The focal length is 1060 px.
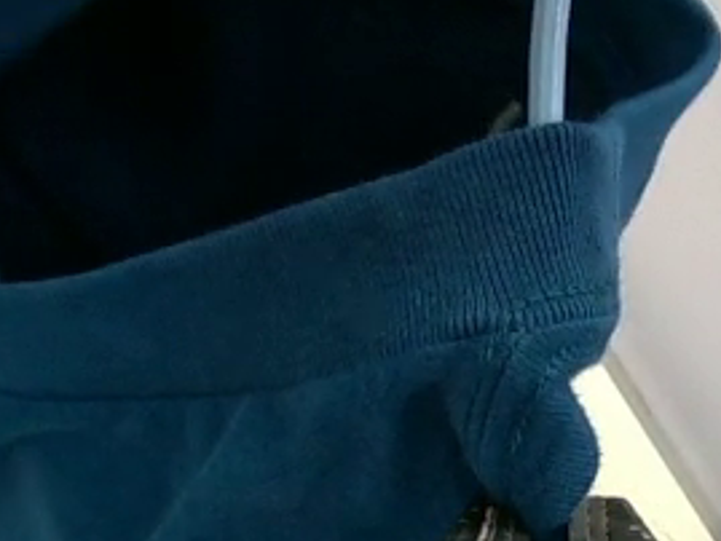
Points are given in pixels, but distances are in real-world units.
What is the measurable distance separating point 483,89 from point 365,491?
7.3 centimetres

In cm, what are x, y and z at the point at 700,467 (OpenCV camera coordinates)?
(22.0, 12.7, 65.5)

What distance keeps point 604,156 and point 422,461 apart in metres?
0.04

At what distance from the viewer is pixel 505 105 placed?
176mm

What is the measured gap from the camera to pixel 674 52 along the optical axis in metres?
0.17

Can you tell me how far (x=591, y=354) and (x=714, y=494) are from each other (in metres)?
0.57

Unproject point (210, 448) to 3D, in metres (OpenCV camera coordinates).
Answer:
(-0.021, 0.026, 0.157)

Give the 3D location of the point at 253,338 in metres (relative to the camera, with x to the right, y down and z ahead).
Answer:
(-0.014, 0.009, 0.147)

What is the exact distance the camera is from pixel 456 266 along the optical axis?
12.9 cm

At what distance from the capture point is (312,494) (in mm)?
144

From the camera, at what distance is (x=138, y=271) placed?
155 millimetres

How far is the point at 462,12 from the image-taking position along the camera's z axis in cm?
17.3

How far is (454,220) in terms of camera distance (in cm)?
13.0

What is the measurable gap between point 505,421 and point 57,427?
0.08 metres

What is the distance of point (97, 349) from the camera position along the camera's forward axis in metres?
0.16

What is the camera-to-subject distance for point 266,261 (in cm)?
14.4
